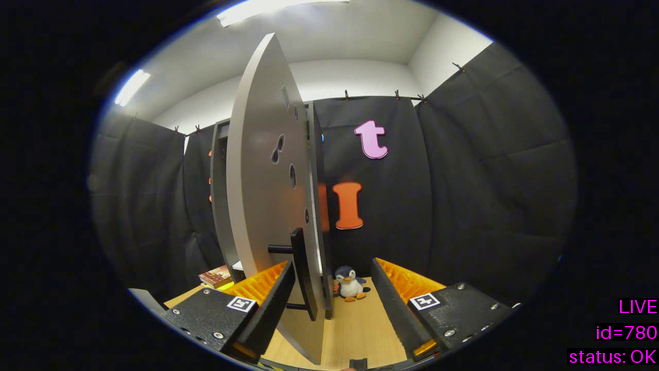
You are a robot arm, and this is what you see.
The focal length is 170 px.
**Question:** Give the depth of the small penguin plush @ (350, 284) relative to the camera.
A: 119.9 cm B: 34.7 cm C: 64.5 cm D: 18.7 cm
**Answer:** C

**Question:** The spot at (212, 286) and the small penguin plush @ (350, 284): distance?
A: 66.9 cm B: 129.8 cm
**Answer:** A

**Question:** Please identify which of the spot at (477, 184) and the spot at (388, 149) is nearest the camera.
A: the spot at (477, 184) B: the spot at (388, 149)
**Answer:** A

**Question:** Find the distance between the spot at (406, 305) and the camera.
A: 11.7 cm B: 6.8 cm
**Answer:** B

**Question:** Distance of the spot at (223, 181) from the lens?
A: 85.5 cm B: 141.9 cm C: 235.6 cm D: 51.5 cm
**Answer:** D

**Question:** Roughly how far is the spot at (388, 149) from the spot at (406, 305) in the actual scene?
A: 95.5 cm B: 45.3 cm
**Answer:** A

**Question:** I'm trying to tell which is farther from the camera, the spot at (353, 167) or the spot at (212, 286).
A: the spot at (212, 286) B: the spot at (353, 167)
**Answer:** B

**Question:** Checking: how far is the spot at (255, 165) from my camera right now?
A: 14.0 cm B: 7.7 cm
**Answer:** A

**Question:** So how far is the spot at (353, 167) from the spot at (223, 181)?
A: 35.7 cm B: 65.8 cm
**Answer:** B

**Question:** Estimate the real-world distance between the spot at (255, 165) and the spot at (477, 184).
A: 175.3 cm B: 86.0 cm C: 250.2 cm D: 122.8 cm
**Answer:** B

